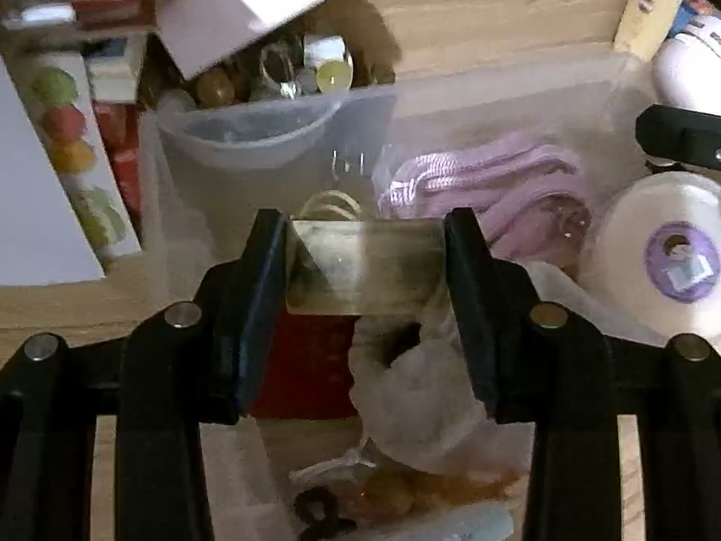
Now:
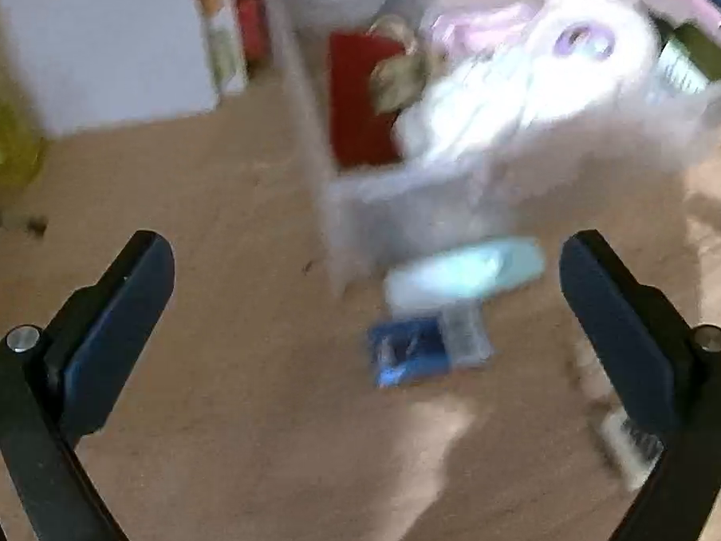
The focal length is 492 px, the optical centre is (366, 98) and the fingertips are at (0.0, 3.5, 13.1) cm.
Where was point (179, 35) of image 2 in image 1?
[43, 195]
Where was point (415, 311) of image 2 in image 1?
out of view
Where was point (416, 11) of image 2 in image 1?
[368, 149]
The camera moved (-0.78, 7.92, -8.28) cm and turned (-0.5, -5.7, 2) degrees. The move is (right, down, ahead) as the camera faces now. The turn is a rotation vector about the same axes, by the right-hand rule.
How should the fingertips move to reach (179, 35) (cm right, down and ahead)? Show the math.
In image 1: (43, 195)
Lens distortion: too large to triangulate
Estimated depth ≈ 25.4 cm
Right of the camera ≈ -10.3 cm
Down from the camera ≈ -3.4 cm
Offset = (right, down, depth) - fingertips = (-10.3, -3.4, 25.4) - (0.0, 3.5, 13.1) = (-10.3, -6.9, 12.3) cm
Would the fingertips close on that exact spot? no
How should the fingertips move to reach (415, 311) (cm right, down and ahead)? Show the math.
In image 1: out of view, so can't triangulate
Estimated depth ≈ 18.6 cm
Right of the camera ≈ 2.0 cm
Down from the camera ≈ 8.7 cm
Offset = (right, down, depth) - fingertips = (2.0, 8.7, 18.6) - (0.0, 3.5, 13.1) = (2.0, 5.2, 5.5) cm
Would the fingertips close on that exact spot? no
